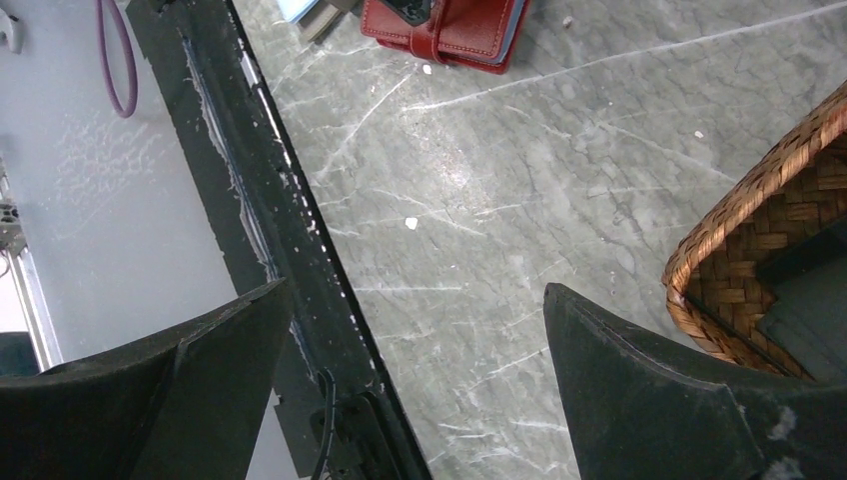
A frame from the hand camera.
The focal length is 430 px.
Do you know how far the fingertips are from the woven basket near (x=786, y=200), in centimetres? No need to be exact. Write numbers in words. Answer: Nineteen centimetres.
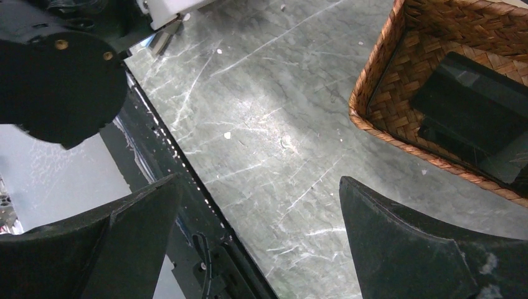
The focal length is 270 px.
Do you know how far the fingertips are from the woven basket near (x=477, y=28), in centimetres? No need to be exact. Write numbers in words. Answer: Eighteen centimetres.
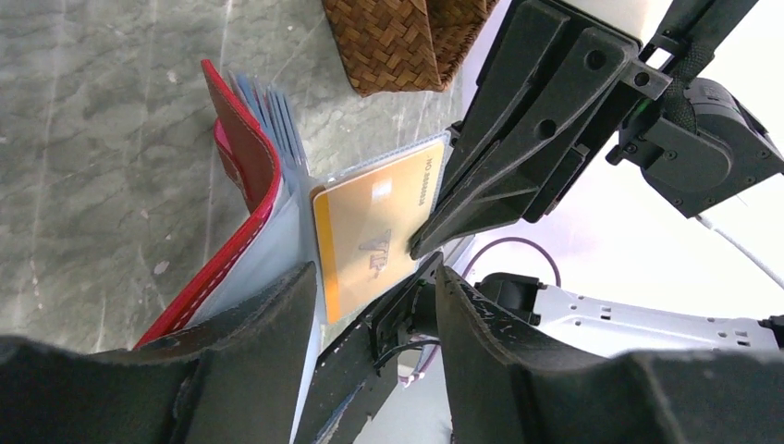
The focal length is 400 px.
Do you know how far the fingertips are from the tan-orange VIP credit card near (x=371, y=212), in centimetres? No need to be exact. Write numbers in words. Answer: Two centimetres.
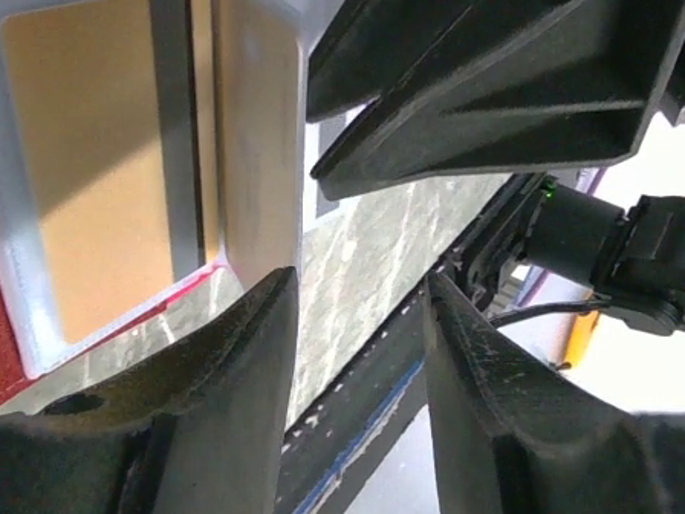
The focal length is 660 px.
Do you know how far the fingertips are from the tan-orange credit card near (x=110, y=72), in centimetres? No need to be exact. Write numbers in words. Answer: Seven centimetres.
